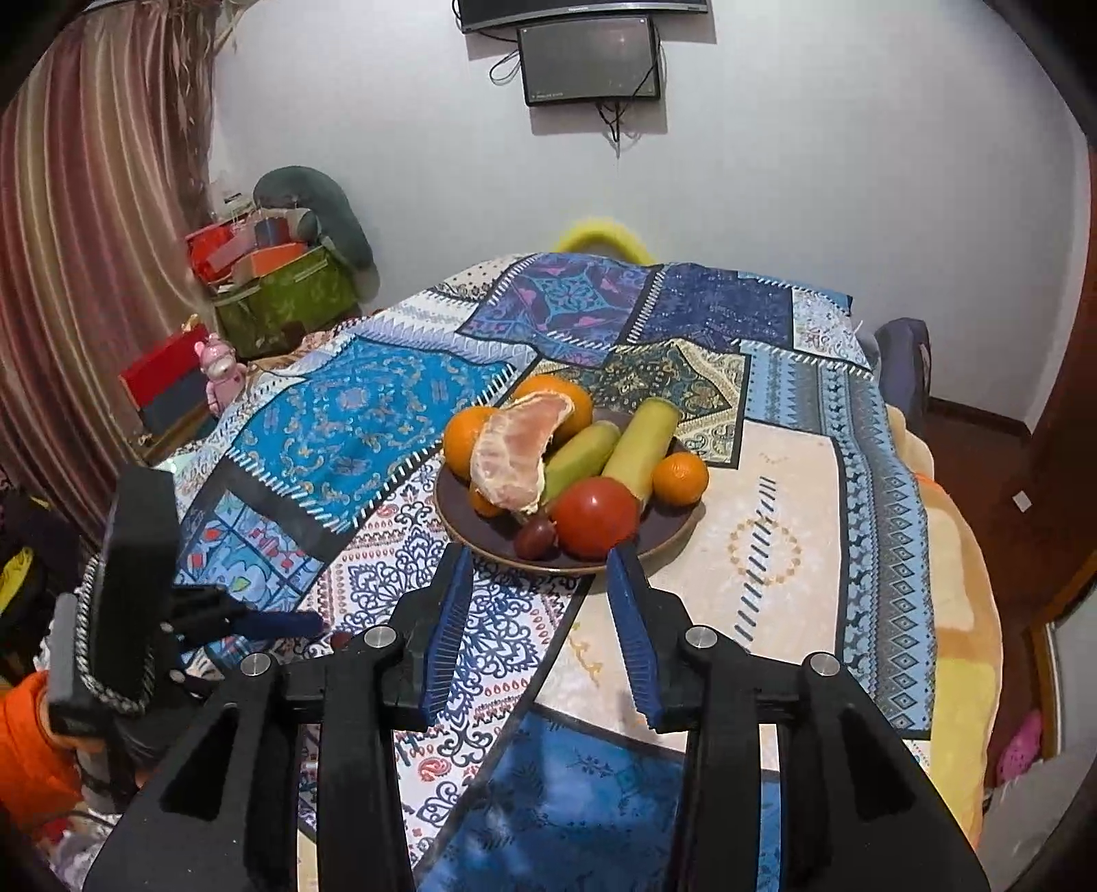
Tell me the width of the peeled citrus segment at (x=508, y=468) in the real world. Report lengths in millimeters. 42 mm
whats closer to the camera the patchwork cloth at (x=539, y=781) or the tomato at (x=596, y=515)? the patchwork cloth
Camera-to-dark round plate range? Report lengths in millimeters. I'd say 263 mm.
